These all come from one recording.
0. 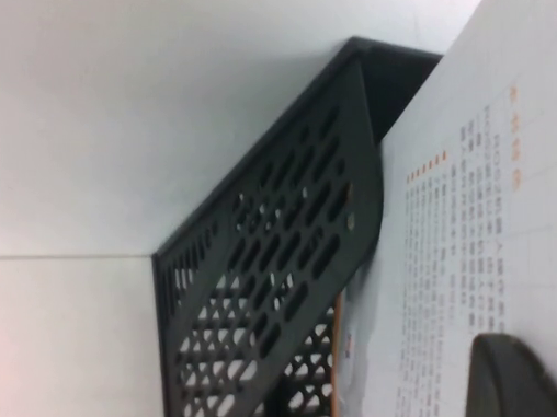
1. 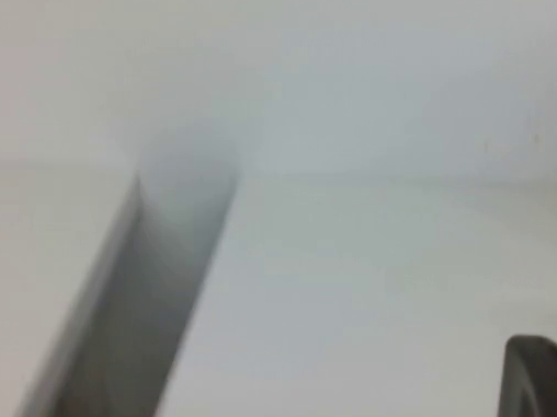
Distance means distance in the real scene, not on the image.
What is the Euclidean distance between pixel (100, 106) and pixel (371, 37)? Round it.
Roughly 24 cm.
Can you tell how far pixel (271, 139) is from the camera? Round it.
Roughly 60 cm.
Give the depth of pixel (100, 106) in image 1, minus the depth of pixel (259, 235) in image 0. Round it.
24 cm.
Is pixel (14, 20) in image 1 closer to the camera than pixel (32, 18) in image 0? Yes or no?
No.
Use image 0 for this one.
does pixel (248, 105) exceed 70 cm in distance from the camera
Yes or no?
No.
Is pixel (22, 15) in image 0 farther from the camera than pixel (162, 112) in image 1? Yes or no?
No.
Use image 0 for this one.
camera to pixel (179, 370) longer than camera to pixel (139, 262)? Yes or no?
No.
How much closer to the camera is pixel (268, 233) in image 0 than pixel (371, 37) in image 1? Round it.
21 cm.
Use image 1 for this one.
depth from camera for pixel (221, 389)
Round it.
Roughly 39 cm.
